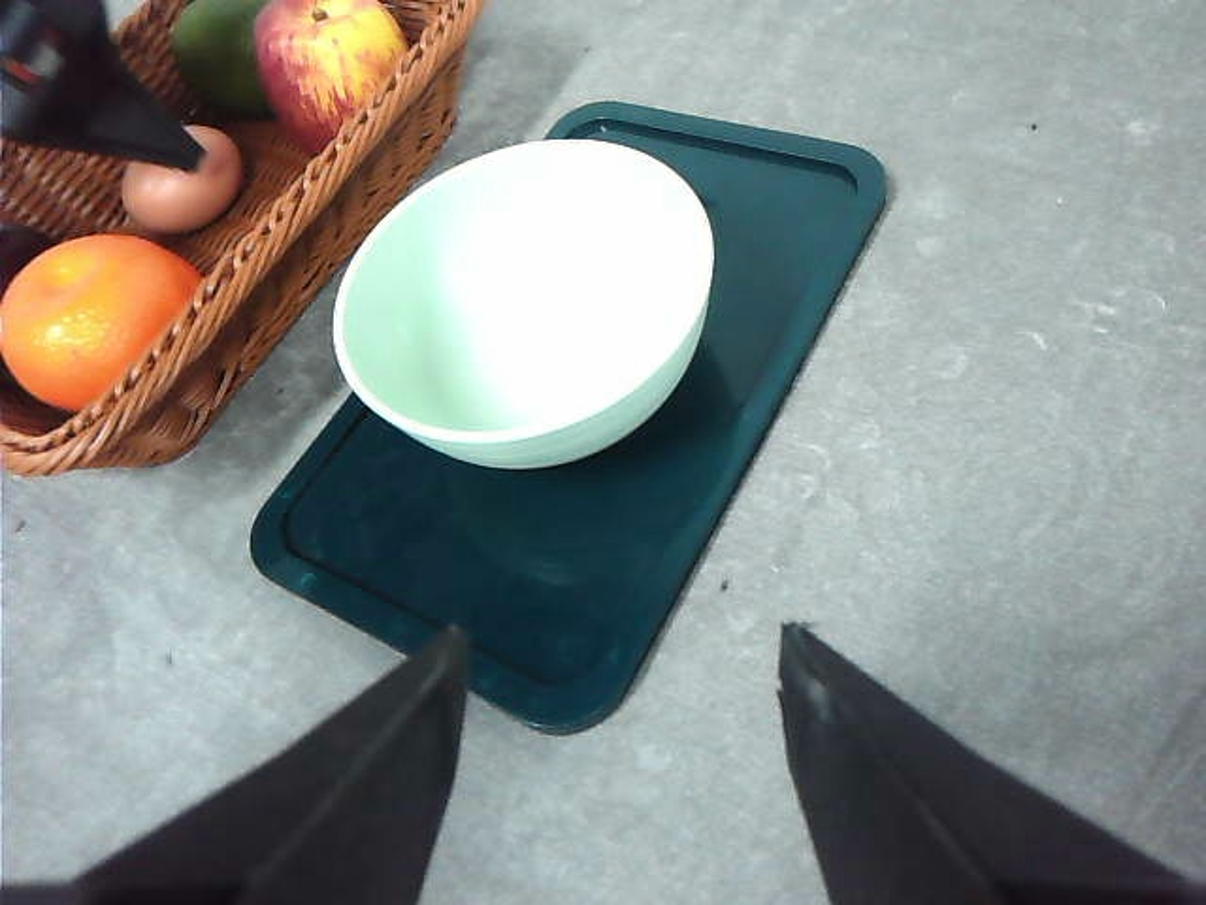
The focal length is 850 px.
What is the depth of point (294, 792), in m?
0.080
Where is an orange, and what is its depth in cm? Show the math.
Pixel: (85, 317)
Endpoints: (17, 383), (150, 239)
Size in the image = √((150 − 17)² + (383 − 239)²) = 196 px
Real size ≈ 7.5 cm
Distance = focal length × real size ÷ size in the image = 850 × 7.5 ÷ 196 = 32.5 cm
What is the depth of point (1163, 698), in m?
0.243
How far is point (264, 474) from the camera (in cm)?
35.1
